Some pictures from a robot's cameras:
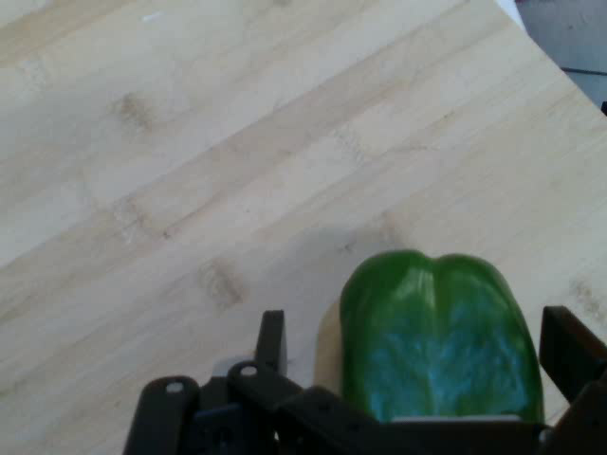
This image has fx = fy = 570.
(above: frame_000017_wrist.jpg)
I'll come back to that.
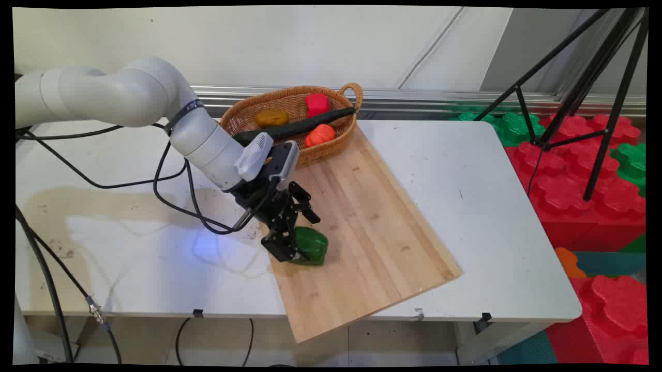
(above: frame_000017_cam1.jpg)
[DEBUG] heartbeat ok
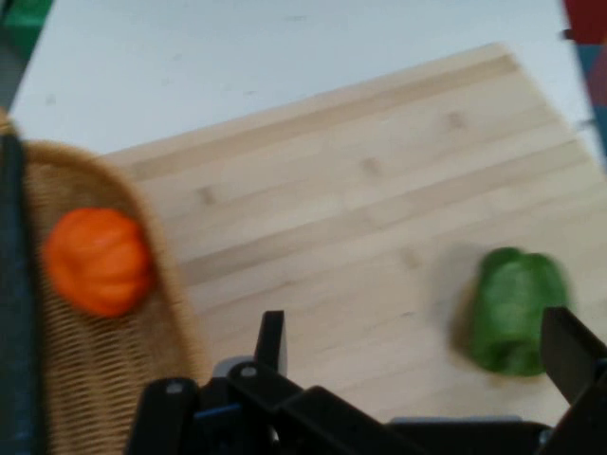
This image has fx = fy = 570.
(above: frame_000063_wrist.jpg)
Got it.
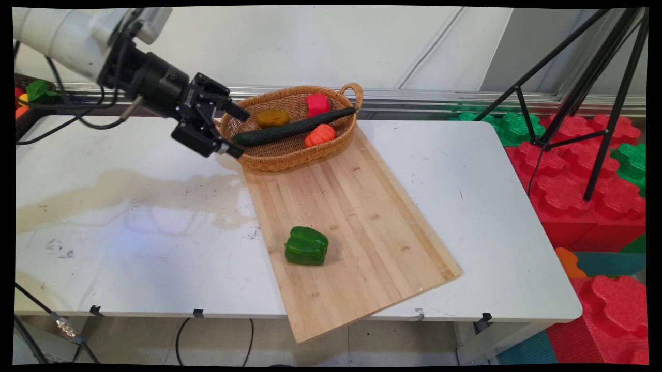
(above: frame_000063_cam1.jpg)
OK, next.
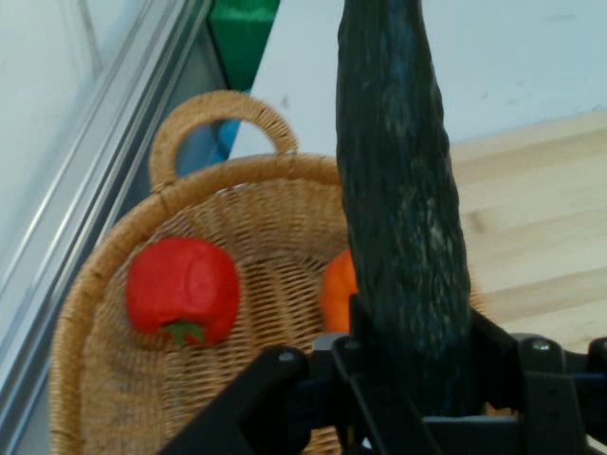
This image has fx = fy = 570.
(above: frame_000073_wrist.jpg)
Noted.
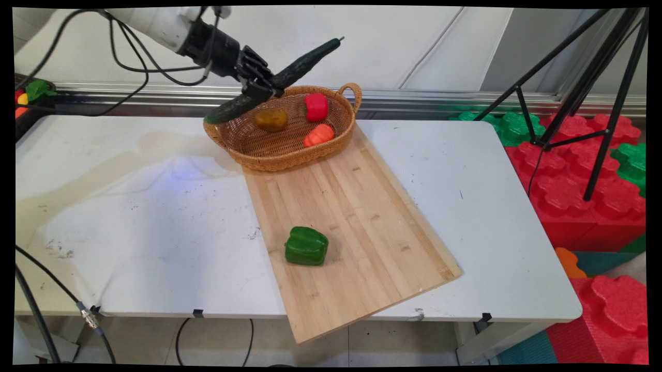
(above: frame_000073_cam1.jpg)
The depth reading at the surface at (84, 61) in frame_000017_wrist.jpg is 292 millimetres.
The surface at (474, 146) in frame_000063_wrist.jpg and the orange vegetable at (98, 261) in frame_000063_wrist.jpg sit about 344 millimetres from each other.
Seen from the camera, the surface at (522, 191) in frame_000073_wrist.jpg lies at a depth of 467 millimetres.
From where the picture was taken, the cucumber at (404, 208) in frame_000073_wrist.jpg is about 143 millimetres away.
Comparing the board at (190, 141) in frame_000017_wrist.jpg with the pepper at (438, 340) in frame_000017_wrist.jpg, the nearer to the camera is the pepper.
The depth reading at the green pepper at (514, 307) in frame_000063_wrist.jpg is 391 millimetres.
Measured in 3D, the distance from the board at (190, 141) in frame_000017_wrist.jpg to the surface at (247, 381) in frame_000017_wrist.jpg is 174 millimetres.
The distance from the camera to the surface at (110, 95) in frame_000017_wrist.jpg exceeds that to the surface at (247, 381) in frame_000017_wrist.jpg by 161 millimetres.
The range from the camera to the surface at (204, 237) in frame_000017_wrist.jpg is 259 millimetres.
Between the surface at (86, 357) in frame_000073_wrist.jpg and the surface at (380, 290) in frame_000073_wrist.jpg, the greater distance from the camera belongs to the surface at (86, 357) in frame_000073_wrist.jpg.
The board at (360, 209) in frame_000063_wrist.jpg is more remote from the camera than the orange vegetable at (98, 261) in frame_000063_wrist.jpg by 105 millimetres.
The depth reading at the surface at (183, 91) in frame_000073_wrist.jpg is 730 millimetres.
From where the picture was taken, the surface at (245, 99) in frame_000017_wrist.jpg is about 283 millimetres away.
